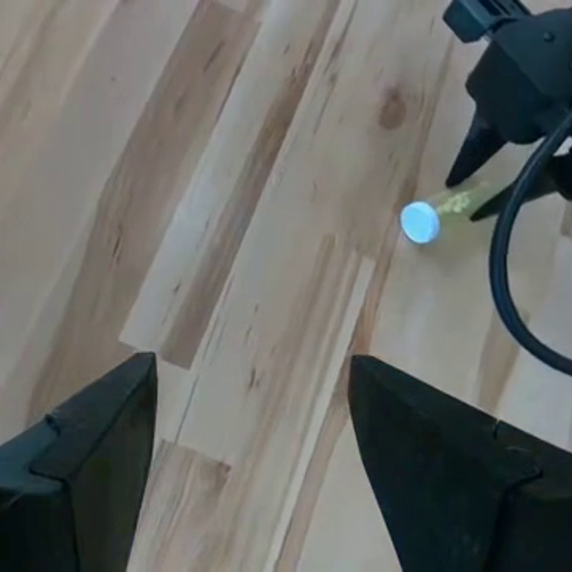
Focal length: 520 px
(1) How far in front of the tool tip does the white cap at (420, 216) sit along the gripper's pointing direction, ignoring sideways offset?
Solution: 0.233 m.
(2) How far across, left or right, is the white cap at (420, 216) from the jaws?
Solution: Right 0.121 m.
